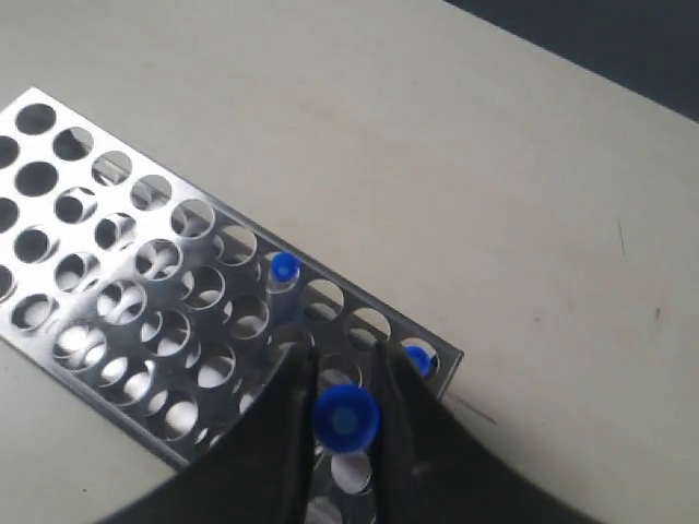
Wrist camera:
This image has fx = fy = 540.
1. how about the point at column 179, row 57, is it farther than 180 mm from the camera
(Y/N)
Y.
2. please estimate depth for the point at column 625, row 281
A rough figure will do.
Approximately 370 mm.
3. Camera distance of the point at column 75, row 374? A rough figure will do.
Approximately 233 mm.
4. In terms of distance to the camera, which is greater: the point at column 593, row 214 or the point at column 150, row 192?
The point at column 593, row 214.
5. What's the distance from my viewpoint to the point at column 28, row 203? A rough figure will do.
Approximately 269 mm.
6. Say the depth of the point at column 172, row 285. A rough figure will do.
Approximately 256 mm.
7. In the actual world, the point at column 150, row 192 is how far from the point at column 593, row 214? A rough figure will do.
Approximately 301 mm.
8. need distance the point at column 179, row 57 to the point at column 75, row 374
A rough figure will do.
Approximately 285 mm.
